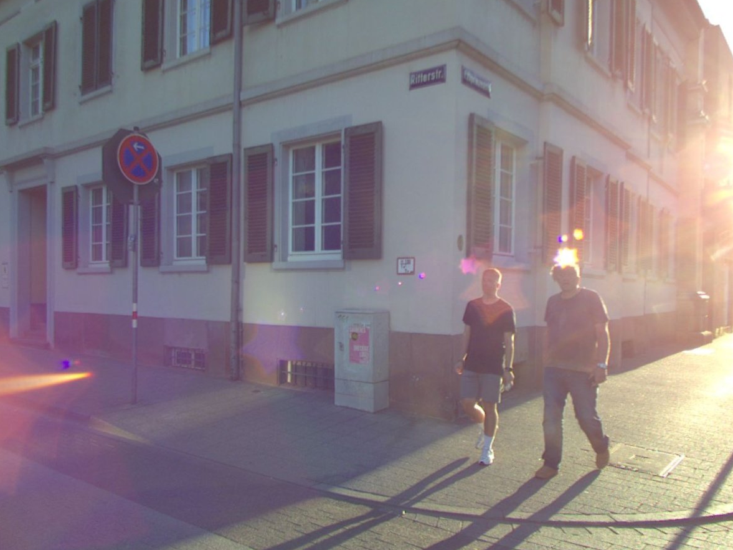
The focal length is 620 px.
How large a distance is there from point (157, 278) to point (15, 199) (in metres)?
5.96

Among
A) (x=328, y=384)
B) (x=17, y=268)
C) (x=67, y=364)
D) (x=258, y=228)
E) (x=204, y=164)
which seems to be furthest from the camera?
(x=17, y=268)

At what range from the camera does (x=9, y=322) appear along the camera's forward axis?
45.7 feet

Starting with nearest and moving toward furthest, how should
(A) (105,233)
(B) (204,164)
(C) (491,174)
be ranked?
(C) (491,174) < (B) (204,164) < (A) (105,233)

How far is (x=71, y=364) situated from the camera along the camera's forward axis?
35.1 feet

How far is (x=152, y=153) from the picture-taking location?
7635 mm

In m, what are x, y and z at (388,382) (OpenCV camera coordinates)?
(0.26, 1.25, 7.38)

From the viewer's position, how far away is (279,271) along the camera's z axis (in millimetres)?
8570

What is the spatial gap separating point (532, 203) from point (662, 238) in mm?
8739

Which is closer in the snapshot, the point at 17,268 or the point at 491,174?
the point at 491,174

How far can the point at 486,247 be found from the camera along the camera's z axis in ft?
24.3

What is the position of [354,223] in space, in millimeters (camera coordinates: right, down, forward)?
(-164, -620, 7706)

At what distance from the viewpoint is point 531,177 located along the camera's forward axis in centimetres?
877

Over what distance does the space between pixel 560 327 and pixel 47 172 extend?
36.9 feet

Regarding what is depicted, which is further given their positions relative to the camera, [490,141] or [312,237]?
[312,237]

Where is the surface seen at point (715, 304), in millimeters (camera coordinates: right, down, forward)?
(10548, 879, 19783)

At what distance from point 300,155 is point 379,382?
3.66m

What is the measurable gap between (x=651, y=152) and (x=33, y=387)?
517 inches

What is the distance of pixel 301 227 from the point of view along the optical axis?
29.9 ft

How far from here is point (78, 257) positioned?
12.0 metres

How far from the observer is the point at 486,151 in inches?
293

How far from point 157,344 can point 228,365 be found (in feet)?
5.93

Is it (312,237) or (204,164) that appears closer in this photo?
(312,237)
